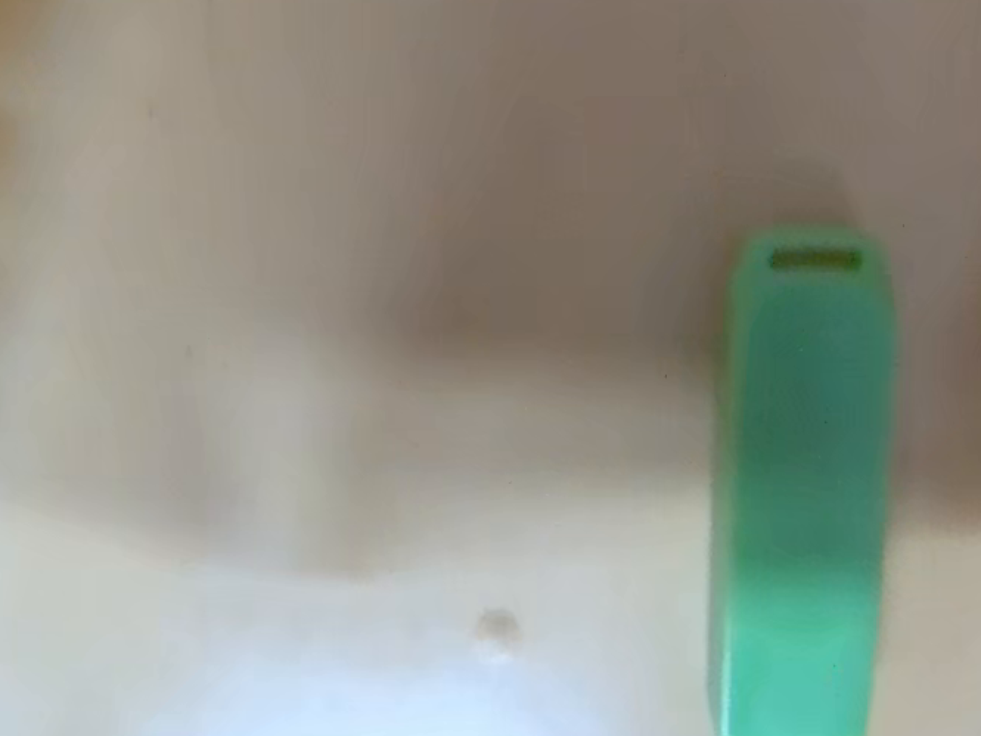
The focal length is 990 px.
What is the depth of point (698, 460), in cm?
12.5
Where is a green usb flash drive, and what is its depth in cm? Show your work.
Pixel: (809, 300)
Endpoints: (716, 486), (888, 496)
Span in the image = sqrt((888 - 716)**2 + (496 - 486)**2) = 172 px
Actual span ~ 1.9 cm
Distance from the camera = focal length * actual span / span in the image = 990 * 1.9 / 172 = 10.9 cm
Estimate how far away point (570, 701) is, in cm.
12.8
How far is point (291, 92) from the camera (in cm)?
11.8
